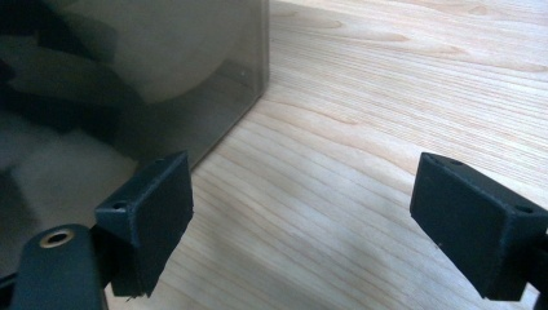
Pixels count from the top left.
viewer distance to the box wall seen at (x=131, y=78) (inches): 3.6
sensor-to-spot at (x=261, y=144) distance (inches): 6.1
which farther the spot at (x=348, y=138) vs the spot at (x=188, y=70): spot at (x=348, y=138)
